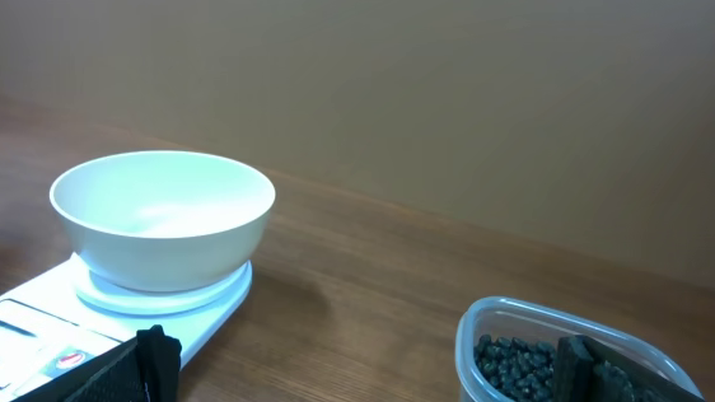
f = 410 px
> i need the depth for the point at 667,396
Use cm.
6.5
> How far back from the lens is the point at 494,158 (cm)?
58.2
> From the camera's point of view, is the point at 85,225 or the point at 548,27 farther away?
point at 548,27
